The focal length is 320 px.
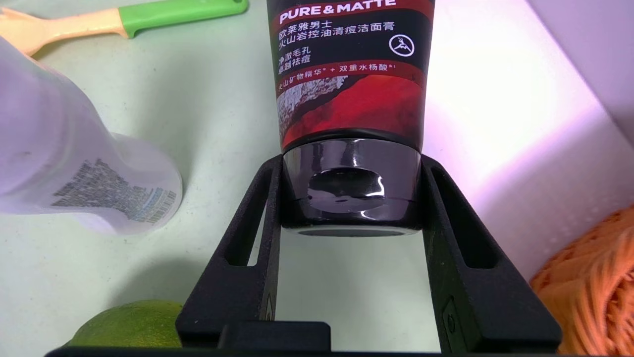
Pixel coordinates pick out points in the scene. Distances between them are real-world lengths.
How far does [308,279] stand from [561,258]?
6.47 inches

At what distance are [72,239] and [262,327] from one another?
0.17 m

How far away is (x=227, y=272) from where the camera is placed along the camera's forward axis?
3.24 inches

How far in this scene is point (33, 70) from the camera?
7.2 cm

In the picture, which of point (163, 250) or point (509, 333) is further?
point (163, 250)

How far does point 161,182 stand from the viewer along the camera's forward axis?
14.8 cm

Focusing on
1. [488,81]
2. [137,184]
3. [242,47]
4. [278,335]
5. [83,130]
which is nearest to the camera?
[278,335]

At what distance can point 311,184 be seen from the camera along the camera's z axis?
0.10 metres

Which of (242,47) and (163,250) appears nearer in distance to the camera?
(163,250)

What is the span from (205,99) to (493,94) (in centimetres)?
20.5

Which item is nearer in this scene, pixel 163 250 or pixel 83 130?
pixel 83 130

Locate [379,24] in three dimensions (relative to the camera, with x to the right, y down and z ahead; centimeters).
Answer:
(2.0, -5.2, 10.7)

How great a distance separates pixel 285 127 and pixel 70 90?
6.2 cm

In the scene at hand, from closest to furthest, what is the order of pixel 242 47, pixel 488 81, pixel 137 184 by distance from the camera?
pixel 137 184
pixel 242 47
pixel 488 81

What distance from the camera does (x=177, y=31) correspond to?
0.677ft

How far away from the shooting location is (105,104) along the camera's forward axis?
191 millimetres

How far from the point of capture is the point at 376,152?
0.329 feet

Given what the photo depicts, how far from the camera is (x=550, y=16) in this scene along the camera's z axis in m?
0.25

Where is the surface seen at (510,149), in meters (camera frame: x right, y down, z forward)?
(0.139, -0.023, 0.232)

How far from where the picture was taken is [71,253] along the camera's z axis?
0.17 m

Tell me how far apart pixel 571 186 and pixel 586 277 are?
12.9cm

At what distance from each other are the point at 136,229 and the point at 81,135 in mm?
83

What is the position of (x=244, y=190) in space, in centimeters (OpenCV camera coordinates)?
(-4.5, 0.6, 19.4)
